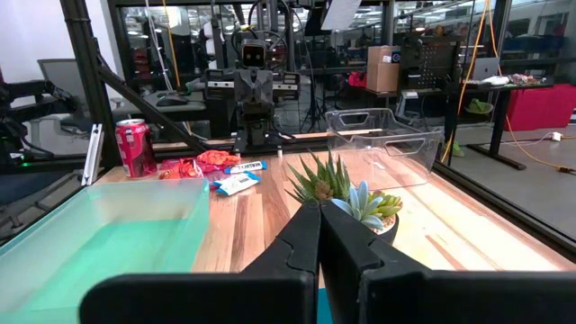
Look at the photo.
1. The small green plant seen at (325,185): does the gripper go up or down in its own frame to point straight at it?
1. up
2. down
2
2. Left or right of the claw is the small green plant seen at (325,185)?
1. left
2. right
2
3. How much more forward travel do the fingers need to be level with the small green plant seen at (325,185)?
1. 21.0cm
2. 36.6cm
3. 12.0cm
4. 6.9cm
1
